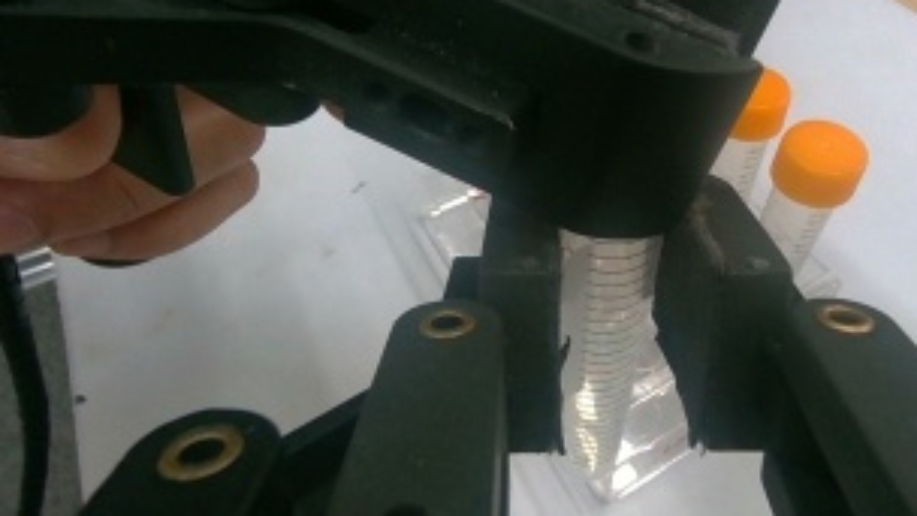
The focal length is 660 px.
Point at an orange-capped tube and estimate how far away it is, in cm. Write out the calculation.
Location: (821, 158)
Edges: (774, 167), (830, 207)
Size in the image = sqrt((830 - 774)^2 + (207 - 167)^2) = 69 px
True size ≈ 1.7 cm
Depth = focal length * true size / size in the image = 660 * 1.7 / 69 = 16.3 cm
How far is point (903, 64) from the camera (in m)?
0.39
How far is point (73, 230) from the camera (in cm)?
13.3
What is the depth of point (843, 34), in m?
0.40
